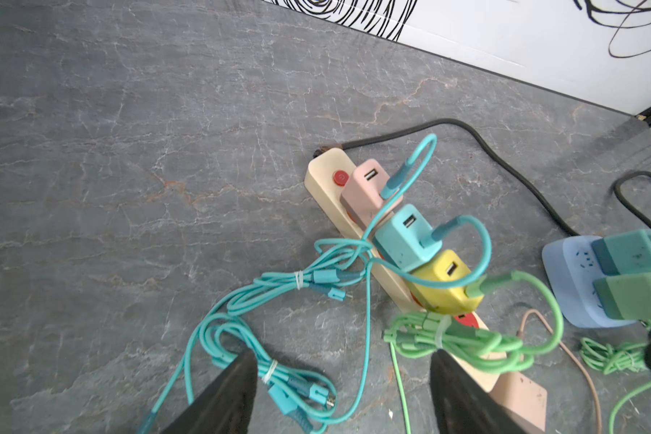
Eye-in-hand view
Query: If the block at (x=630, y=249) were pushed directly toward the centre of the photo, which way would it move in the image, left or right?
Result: left
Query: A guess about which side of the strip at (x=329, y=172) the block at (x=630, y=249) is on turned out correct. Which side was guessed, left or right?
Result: right
